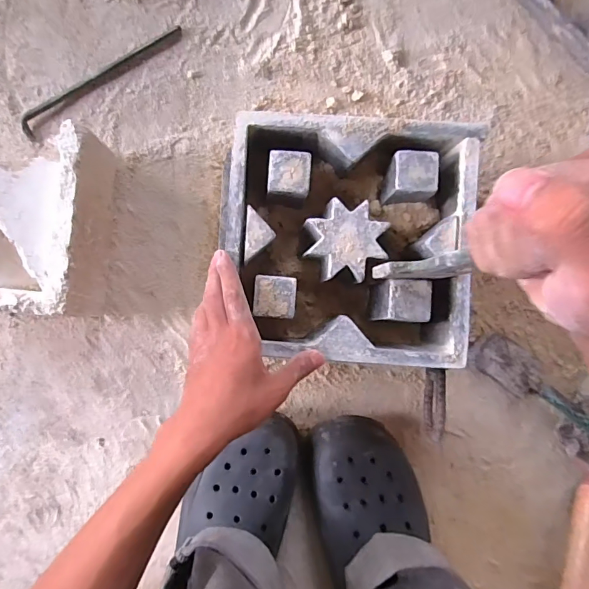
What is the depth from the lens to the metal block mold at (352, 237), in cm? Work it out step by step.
Edge pixels: (221, 210), (475, 210)
True size parallel to the image plane ≈ 25.9 cm
Apparent size = 475 - 221 = 254 px
Focal length ≈ 430 px
Distance from the camera = focal length × true size / apparent size = 430 × 25.9 / 254 = 43.8 cm
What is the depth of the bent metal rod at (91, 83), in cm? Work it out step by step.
Edge pixels: (24, 134), (178, 25)
True size parallel to the image plane ≈ 23.0 cm
Apparent size = √((178 - 24)² + (134 - 25)²) = 189 px
Distance from the camera = focal length × true size / apparent size = 430 × 23.0 / 189 = 52.3 cm
